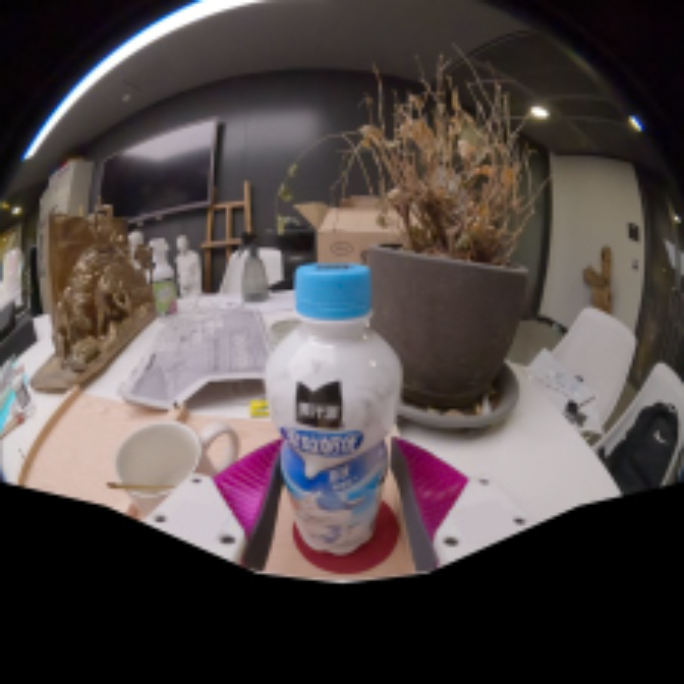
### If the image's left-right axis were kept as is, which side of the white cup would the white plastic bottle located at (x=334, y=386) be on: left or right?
right

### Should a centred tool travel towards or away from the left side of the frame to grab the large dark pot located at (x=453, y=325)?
away from

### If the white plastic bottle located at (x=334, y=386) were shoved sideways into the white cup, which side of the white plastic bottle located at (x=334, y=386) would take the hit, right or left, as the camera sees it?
left

